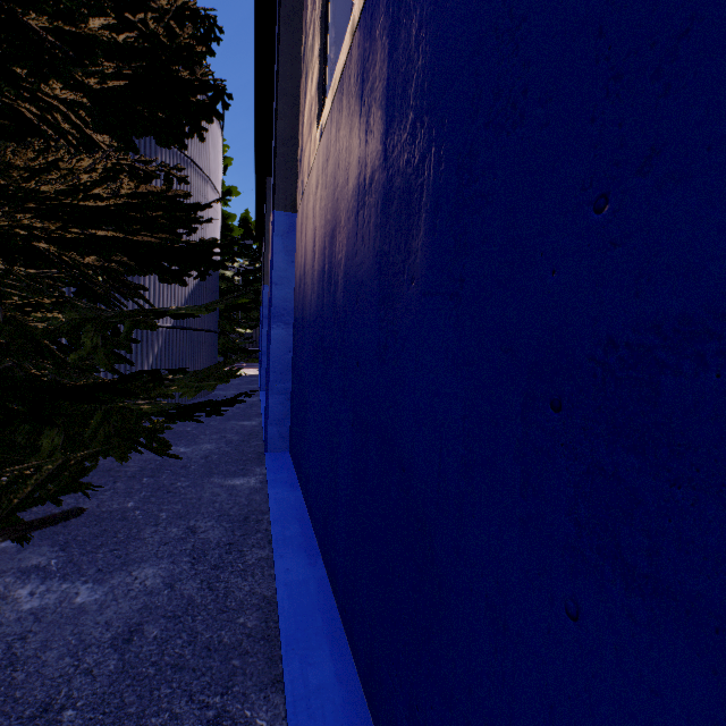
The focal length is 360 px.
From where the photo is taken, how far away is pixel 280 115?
738 cm

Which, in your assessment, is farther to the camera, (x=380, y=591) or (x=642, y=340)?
(x=380, y=591)

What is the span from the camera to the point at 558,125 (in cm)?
96

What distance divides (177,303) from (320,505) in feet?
37.7

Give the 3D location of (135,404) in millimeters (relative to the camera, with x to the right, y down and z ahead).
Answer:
(-2075, 378, 3312)

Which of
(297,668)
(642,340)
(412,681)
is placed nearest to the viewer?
(642,340)

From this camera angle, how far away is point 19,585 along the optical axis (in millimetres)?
3371

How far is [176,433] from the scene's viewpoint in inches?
356

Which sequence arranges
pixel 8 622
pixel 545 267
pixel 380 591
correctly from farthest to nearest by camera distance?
pixel 8 622, pixel 380 591, pixel 545 267

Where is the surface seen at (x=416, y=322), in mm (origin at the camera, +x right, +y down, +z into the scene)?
(263, -196, 1770)

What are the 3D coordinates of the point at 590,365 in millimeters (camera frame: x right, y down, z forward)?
(531, 7, 848)

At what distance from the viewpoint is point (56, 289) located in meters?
4.07

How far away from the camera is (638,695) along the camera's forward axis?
0.72m

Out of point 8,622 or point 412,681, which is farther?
point 8,622

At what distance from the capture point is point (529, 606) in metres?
1.01

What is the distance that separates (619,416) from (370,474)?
5.93 ft

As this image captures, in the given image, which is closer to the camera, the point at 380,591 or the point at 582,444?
the point at 582,444

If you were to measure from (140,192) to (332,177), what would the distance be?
6.36ft

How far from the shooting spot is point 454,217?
1457 millimetres

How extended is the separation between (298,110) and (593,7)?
320 inches

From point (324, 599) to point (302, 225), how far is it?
5.72 m

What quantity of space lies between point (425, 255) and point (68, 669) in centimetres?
365

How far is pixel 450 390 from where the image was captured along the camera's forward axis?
145 centimetres
